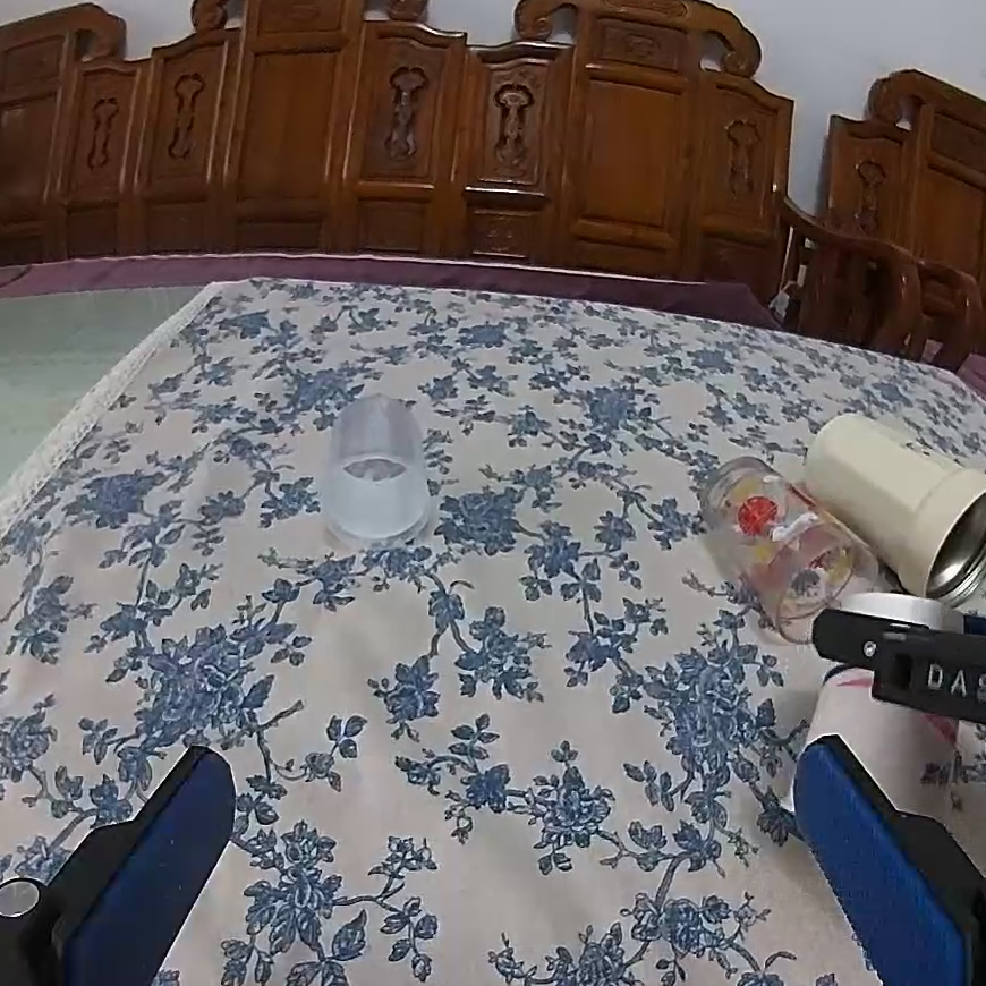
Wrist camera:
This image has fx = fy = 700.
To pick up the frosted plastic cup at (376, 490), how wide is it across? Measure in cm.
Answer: 5.7
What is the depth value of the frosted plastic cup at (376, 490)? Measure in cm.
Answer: 36.9
